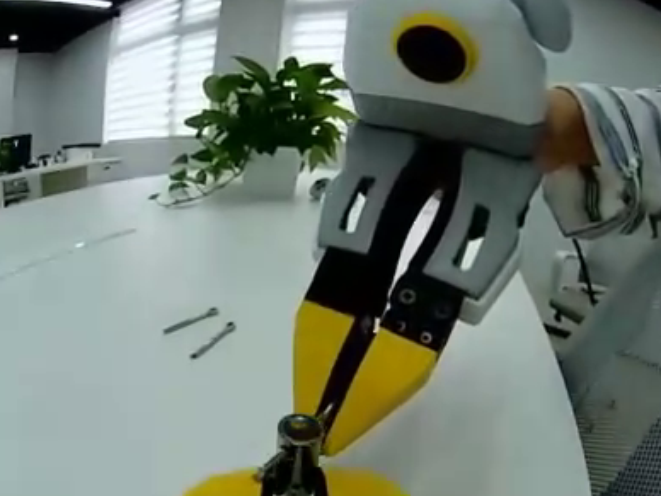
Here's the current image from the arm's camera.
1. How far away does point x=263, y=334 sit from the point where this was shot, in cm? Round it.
26 centimetres
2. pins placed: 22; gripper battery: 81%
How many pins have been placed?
22 pins
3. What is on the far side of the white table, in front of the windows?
It is a leafy green plant in a white pot.
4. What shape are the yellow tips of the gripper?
Tapered and pointed
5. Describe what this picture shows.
A grey and white gripper with yellow tips reaches down to a small metal object above a white table, with two small metal pieces and a leafy green plant on the table in a bright office.
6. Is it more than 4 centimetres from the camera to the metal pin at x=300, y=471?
Yes
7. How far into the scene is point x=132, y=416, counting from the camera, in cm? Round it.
16 centimetres
